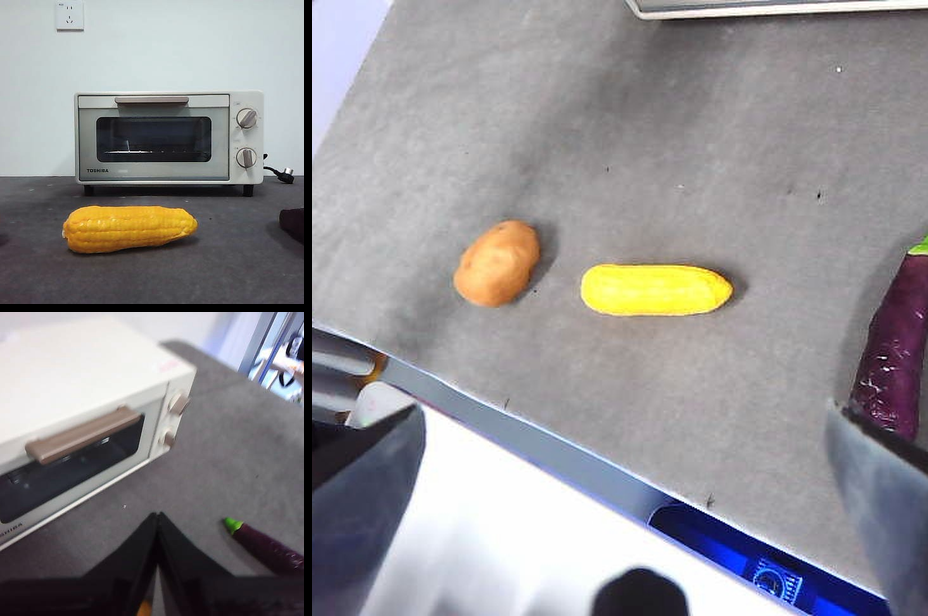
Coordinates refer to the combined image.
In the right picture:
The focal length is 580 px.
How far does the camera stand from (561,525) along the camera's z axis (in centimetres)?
48.3

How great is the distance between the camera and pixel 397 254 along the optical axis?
0.705 m

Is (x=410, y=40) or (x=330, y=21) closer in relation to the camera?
(x=410, y=40)

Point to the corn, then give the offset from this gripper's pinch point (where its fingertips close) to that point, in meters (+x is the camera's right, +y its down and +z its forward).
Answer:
[656, 288], offset (0.025, -0.044, 0.334)

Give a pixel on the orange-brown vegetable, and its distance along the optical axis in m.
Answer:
[499, 262], 0.543 m

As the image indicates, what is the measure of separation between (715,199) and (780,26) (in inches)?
6.83

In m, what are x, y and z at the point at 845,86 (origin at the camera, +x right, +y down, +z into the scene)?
(0.184, -0.181, 0.470)

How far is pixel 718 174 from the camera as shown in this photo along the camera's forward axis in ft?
1.663

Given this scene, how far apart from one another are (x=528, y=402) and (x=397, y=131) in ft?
1.533

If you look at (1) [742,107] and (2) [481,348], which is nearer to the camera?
(1) [742,107]

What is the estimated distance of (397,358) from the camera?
64.7cm

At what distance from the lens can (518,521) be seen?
1.653 ft

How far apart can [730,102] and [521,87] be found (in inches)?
10.99

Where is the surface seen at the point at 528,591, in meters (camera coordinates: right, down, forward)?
(-0.075, 0.232, 0.478)

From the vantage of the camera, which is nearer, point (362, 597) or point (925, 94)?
point (362, 597)

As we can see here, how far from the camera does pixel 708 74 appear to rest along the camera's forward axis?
1.799ft

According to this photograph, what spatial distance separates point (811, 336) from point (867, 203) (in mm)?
110

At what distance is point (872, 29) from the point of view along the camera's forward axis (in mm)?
473

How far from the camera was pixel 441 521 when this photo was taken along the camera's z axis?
0.545 meters
